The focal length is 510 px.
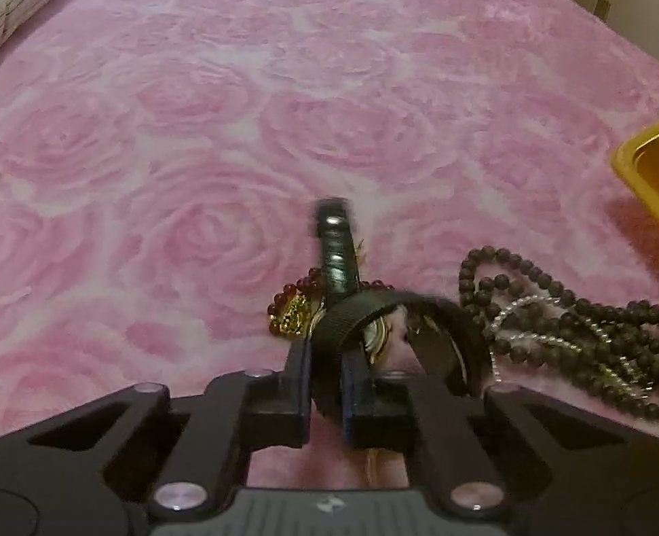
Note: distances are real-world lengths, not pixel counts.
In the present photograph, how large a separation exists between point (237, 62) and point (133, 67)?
9.4cm

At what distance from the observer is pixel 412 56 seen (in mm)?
456

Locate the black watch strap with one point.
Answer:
(336, 321)

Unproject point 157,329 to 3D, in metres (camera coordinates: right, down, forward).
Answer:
(-0.074, 0.027, 0.208)

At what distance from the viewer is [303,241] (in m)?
0.255

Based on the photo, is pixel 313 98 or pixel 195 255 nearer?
pixel 195 255

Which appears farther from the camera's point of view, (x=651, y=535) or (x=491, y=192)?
(x=491, y=192)

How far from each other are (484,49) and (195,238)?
39.9 centimetres

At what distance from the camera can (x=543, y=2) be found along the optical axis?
25.84 inches

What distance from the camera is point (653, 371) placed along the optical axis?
0.196m

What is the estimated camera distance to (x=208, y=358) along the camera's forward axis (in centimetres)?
20.1

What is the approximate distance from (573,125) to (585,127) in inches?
0.45

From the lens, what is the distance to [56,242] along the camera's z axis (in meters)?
0.237

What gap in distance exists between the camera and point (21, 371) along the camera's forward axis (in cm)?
18.2

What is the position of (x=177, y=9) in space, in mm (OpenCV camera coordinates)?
(-182, -303, 526)

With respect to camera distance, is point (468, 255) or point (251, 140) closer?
point (468, 255)

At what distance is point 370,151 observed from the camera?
0.321 metres

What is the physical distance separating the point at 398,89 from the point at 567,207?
178 millimetres
